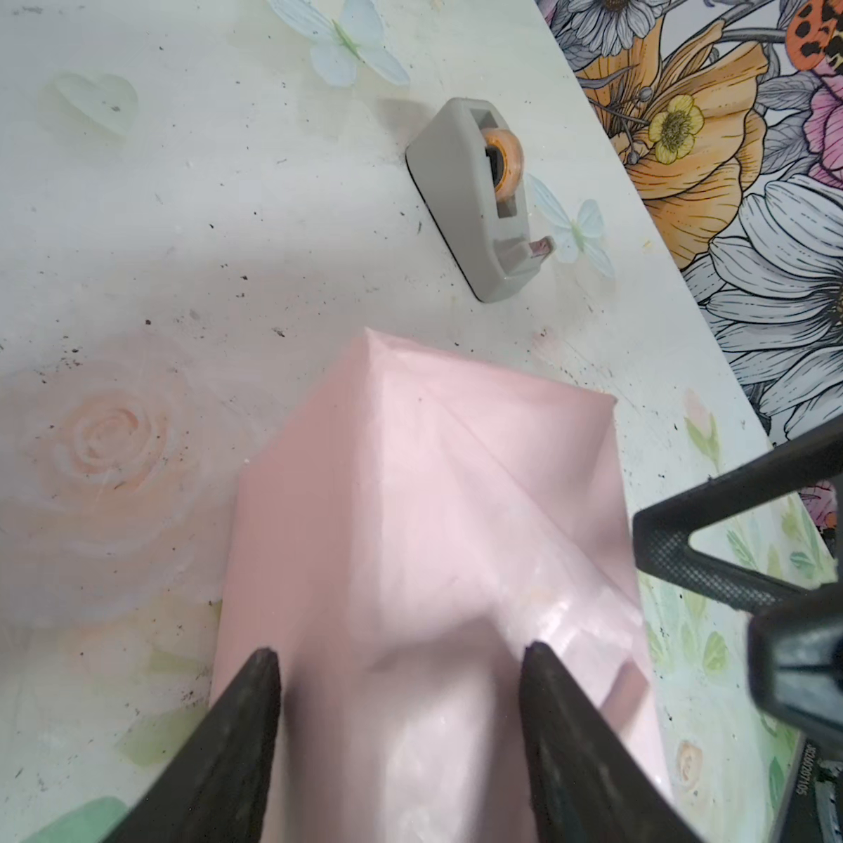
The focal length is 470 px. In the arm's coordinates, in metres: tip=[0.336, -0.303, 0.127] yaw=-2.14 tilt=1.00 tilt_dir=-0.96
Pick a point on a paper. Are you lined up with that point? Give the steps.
Paper: pixel (416, 525)
Where the gripper would land if it went straight down: (397, 679)
Offset right in the image ≈ -0.004 m
Offset up in the image ≈ 0.026 m
Image right, in the arm's axes = (cos(yaw), sin(yaw)) = (cos(-2.14), sin(-2.14)) = (-0.539, -0.842)
Image up, in the arm's axes = (-sin(yaw), cos(yaw)) = (0.842, -0.539)
Move = offset right × image right + offset up × image up = -0.004 × (-0.539, -0.842) + 0.026 × (0.842, -0.539) = (0.024, -0.011) m
New position = tip + move = (0.336, -0.303) + (0.024, -0.011) = (0.360, -0.314) m
Length of the move = √(0.024² + (-0.011)²) = 0.026 m
Lined up (within 0.02 m)? 0.026 ≥ 0.02, so no
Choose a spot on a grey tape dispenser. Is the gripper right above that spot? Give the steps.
Grey tape dispenser: pixel (473, 204)
Where the gripper would land if it went straight down: (397, 679)
Offset right in the image ≈ 0.105 m
Offset up in the image ≈ 0.244 m
Image right, in the arm's axes = (cos(yaw), sin(yaw)) = (cos(-2.14), sin(-2.14)) = (-0.539, -0.842)
Image up, in the arm's axes = (-sin(yaw), cos(yaw)) = (0.842, -0.539)
Move = offset right × image right + offset up × image up = 0.105 × (-0.539, -0.842) + 0.244 × (0.842, -0.539) = (0.149, -0.220) m
New position = tip + move = (0.336, -0.303) + (0.149, -0.220) = (0.485, -0.523) m
Length of the move = √(0.149² + (-0.220)²) = 0.266 m
Lined up (within 0.02 m)? 0.266 ≥ 0.02, so no
